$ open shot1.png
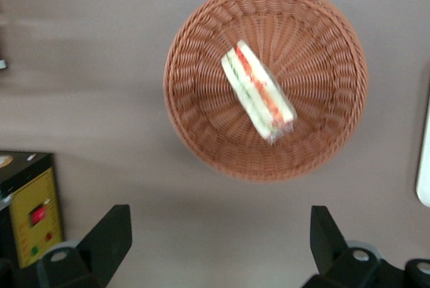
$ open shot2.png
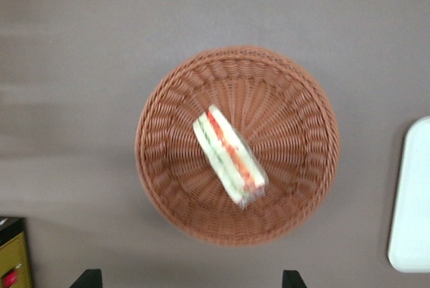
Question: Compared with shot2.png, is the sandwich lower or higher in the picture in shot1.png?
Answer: Higher.

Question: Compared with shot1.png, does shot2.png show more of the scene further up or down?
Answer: Up.

